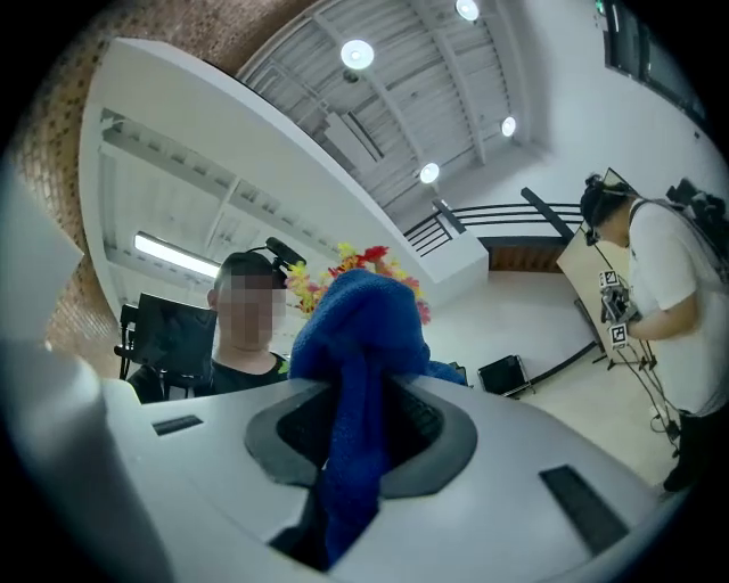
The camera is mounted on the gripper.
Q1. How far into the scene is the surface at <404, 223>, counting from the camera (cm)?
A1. 543.7 centimeters

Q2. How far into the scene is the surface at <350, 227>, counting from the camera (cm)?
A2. 152.1 centimeters

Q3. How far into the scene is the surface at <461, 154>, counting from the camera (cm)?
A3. 411.4 centimeters

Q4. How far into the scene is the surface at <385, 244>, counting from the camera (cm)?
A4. 183.6 centimeters

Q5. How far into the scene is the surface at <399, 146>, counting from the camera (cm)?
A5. 379.1 centimeters

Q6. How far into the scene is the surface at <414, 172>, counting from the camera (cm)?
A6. 451.2 centimeters

